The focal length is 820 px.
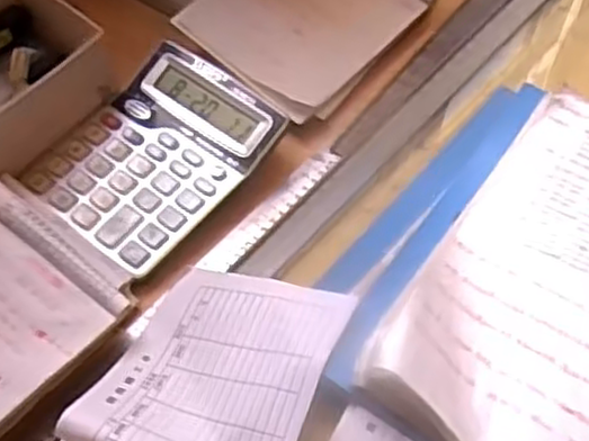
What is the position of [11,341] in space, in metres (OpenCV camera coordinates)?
(-0.177, 0.076, 0.513)

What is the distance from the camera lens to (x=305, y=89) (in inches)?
26.37

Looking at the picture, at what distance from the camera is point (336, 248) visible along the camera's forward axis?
0.59m

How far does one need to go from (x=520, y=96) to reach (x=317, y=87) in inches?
6.33

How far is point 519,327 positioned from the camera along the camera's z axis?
513 millimetres

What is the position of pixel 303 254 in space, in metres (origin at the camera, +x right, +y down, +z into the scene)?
(0.007, 0.026, 0.591)

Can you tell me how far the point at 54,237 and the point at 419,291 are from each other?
24.2 cm

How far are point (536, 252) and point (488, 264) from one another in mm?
36

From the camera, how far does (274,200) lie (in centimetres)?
62.4

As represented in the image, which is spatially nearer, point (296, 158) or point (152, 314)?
point (152, 314)

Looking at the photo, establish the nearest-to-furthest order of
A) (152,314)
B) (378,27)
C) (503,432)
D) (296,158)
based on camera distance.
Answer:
(503,432)
(152,314)
(296,158)
(378,27)

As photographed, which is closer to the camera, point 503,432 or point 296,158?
point 503,432

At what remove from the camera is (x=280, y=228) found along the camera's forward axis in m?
0.61

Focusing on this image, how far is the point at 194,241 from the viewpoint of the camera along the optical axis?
59.5cm

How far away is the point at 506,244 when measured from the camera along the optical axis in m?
0.55

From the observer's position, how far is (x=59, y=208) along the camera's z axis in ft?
1.95

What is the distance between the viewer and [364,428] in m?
0.47

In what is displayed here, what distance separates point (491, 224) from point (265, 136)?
179 mm

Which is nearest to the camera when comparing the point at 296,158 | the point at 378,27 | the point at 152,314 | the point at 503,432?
the point at 503,432

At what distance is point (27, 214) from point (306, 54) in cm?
26.7

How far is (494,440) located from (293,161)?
0.28 meters

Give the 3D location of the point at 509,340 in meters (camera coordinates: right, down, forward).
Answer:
(0.134, 0.075, 0.506)
